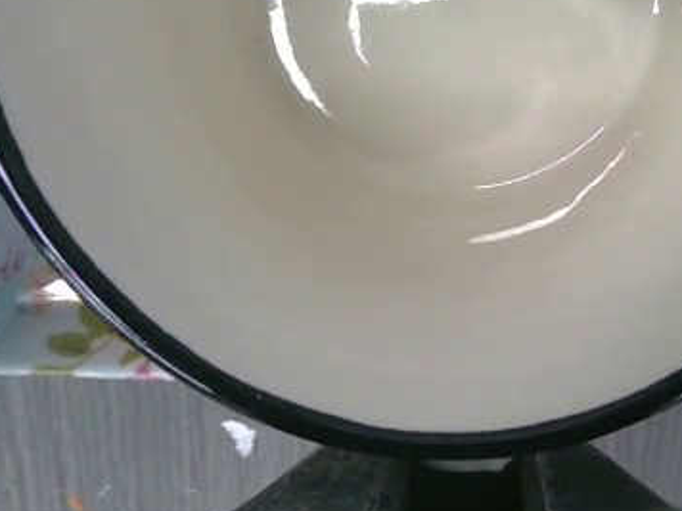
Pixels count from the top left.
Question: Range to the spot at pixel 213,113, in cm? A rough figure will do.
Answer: About 11 centimeters.

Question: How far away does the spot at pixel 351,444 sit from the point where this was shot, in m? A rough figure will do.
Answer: Estimated at 0.09 meters.

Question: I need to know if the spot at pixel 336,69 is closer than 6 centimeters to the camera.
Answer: no

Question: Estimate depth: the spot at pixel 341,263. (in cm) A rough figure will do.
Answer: 10 centimeters from the camera.

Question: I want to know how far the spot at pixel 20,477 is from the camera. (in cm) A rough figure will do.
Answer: The depth is 21 centimeters.

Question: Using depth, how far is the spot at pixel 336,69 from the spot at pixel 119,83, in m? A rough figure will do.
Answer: Best guess: 0.05 meters.

